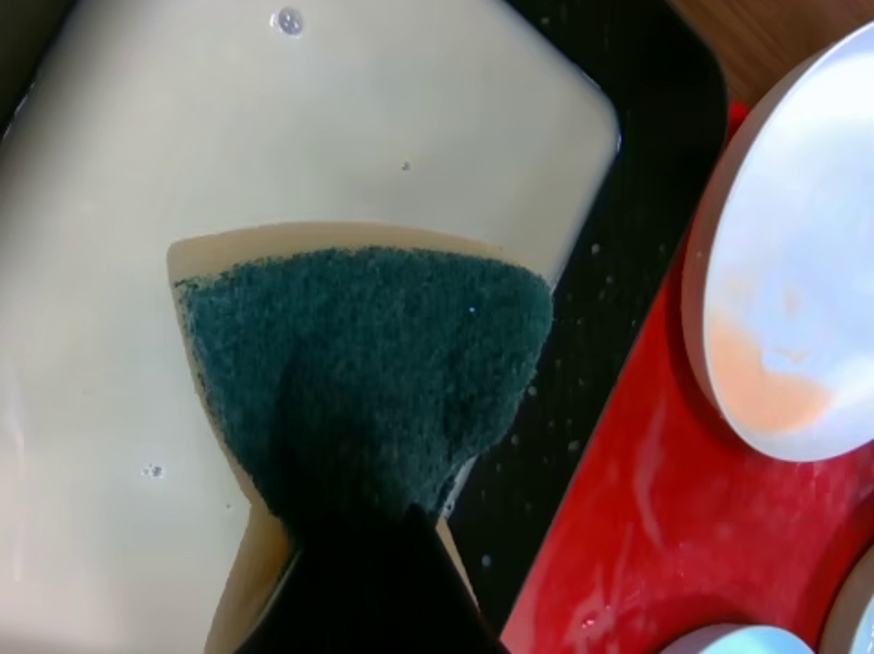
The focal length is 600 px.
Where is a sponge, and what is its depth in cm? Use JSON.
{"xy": [365, 348], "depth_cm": 8.6}
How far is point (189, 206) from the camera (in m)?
0.163
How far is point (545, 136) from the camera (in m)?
0.207
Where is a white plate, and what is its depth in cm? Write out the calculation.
Position in the image: (821, 294)
Edges: (822, 54), (822, 457)
Size in the image = 457 - 54 = 403 px
True size ≈ 18.5 cm
Distance from the camera = focal length × true size / size in the image = 600 × 18.5 / 403 = 27.5 cm
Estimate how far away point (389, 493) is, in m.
0.085
